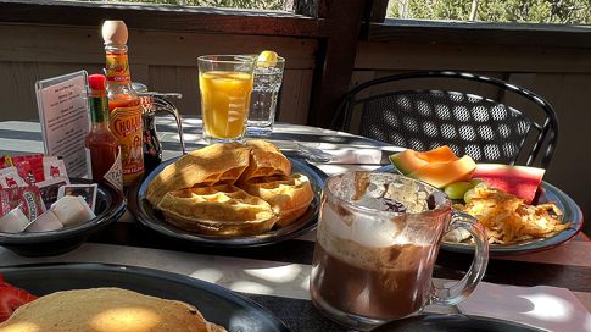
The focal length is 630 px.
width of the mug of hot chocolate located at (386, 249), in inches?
5.0 in

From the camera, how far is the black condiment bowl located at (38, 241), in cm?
53.4 cm

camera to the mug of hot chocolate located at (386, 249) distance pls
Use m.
0.446 m

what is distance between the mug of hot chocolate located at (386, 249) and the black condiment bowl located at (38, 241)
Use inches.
11.2 in

